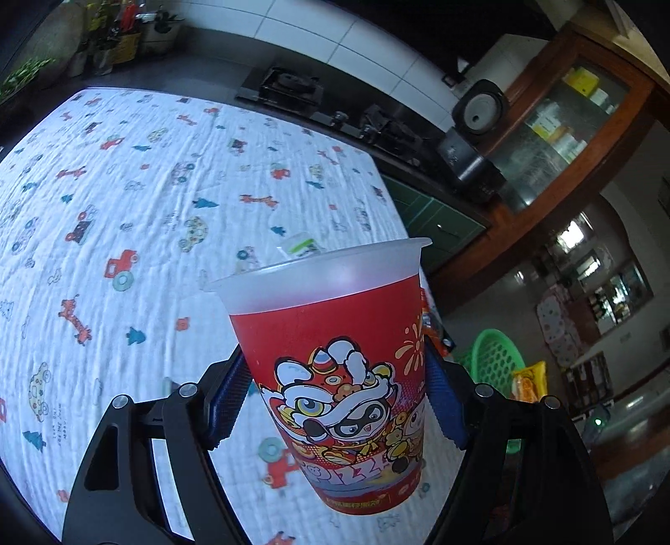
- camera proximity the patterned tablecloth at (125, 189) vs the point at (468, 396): The point at (468, 396).
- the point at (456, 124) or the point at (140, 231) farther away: The point at (456, 124).
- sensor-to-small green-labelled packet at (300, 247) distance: 23.2 centimeters.
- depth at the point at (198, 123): 35.6 centimeters.
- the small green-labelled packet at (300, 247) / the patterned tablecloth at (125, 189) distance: 23.2 centimeters.
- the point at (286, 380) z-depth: 7.6 centimeters.
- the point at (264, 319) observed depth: 7.4 centimeters.
